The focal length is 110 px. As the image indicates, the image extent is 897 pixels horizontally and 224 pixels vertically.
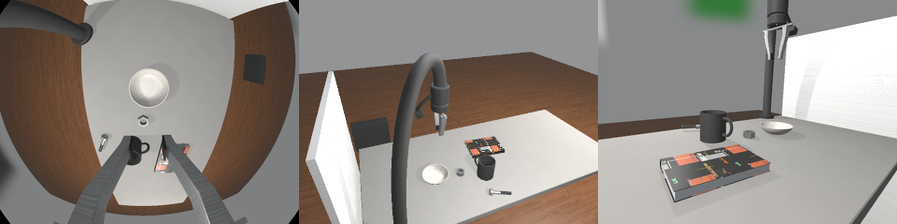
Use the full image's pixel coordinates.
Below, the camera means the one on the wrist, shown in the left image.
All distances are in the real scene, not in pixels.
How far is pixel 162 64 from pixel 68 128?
161.7 centimetres

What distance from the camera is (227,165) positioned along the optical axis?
186.0 centimetres

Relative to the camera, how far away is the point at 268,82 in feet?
3.800

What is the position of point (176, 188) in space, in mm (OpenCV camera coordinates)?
(195, 563, 664)

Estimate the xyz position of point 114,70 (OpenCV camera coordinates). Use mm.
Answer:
(-122, -146, 357)

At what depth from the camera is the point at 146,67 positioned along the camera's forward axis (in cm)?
36.1

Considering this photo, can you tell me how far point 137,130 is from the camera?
17.80 inches

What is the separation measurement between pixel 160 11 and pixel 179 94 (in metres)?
0.324

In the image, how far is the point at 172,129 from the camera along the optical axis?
0.458 meters

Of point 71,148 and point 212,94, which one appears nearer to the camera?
point 212,94

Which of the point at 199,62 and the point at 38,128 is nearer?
the point at 199,62

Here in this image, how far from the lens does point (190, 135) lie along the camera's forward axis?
47.7 centimetres

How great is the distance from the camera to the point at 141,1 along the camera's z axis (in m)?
0.258

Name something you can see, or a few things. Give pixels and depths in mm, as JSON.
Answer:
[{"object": "mug", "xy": [138, 150], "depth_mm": 395}, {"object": "bowl", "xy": [148, 88], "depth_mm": 385}, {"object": "bolt", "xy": [103, 139], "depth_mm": 428}, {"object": "nut", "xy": [141, 123], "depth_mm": 429}]

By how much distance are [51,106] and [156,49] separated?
66.33 inches

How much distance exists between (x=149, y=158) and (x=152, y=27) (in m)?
0.564

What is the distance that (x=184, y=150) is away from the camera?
0.486m

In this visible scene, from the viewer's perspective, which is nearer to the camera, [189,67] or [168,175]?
[189,67]
